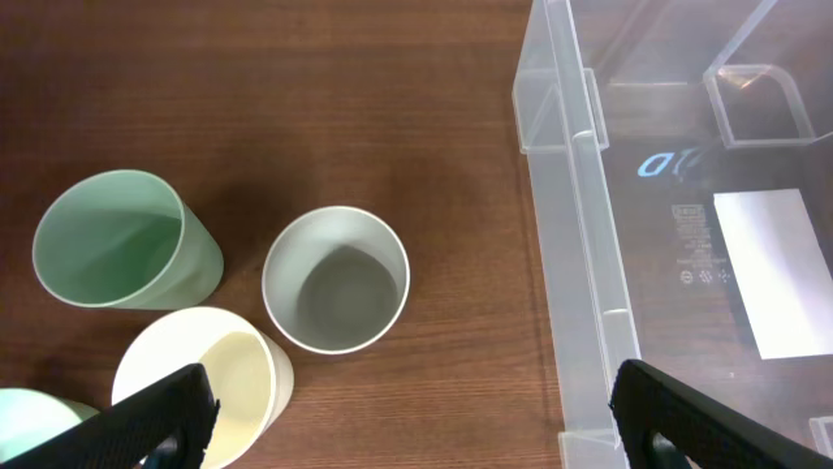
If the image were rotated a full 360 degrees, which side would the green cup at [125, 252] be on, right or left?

left

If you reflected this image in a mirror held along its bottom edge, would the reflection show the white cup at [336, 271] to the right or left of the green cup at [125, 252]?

right

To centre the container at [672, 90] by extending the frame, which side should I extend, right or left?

right

